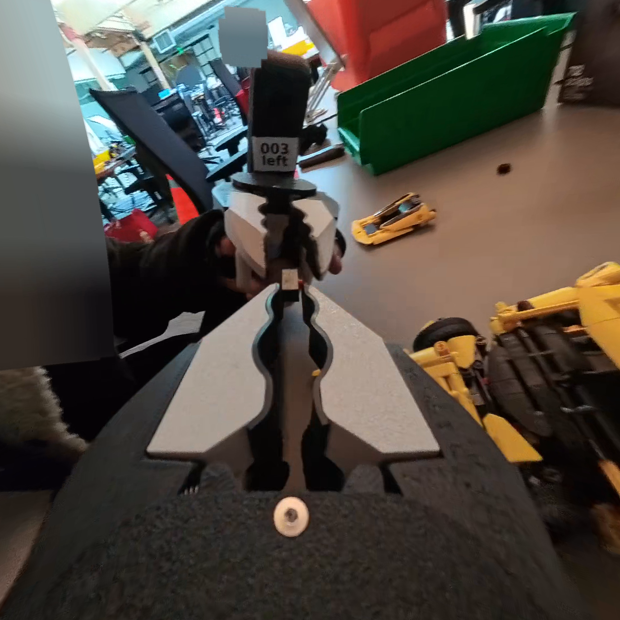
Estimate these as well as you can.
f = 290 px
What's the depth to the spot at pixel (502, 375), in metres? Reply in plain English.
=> Along the camera's viewing axis, the spot at pixel (502, 375) is 0.157 m out.
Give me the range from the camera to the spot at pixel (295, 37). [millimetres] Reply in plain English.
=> The camera is separated from the spot at pixel (295, 37) by 3952 mm.
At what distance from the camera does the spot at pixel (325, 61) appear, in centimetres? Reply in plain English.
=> In this image, the depth of the spot at pixel (325, 61) is roughly 101.4 cm.
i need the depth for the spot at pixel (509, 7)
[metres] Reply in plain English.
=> The camera is separated from the spot at pixel (509, 7) by 1.055 m.
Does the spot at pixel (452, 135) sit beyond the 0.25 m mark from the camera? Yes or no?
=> yes
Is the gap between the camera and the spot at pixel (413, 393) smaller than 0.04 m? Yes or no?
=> no
